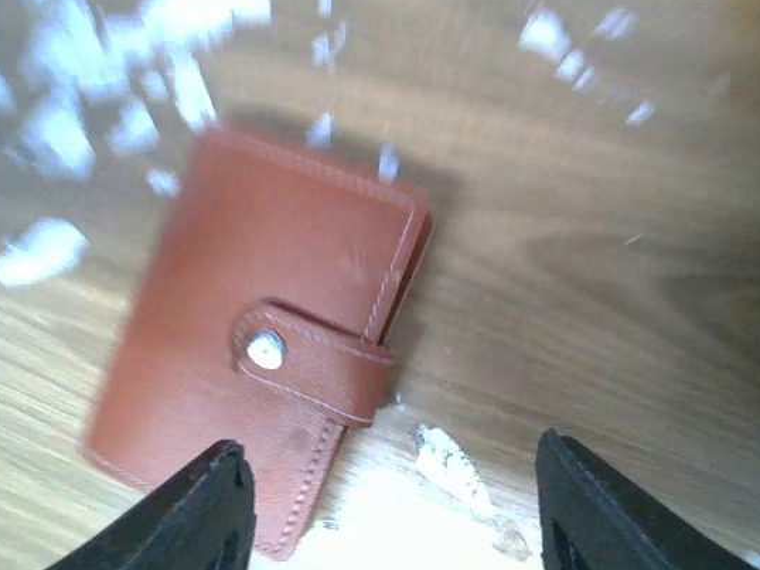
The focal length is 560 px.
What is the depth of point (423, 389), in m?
0.157
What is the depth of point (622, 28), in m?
0.151
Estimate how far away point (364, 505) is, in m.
0.159
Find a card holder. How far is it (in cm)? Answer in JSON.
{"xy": [285, 263], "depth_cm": 14.8}
